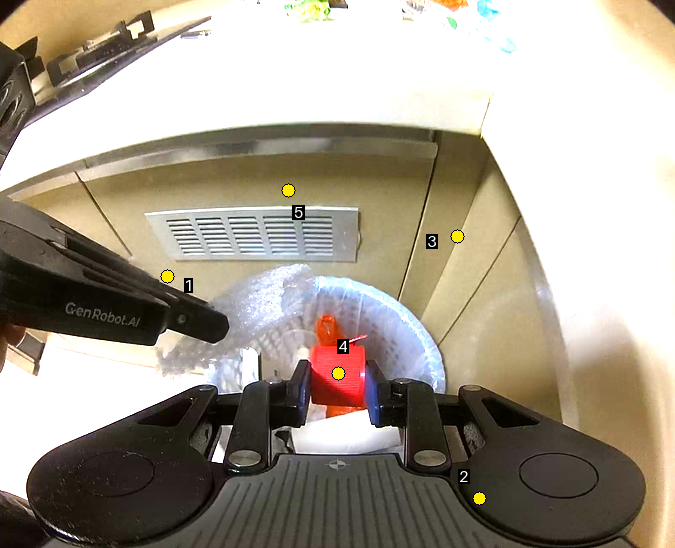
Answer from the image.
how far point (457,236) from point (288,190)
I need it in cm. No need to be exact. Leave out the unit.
17
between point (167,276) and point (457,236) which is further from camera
point (167,276)
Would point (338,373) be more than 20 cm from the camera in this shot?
no
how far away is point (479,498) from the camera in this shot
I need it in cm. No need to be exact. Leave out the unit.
4
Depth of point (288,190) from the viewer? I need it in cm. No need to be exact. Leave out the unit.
27
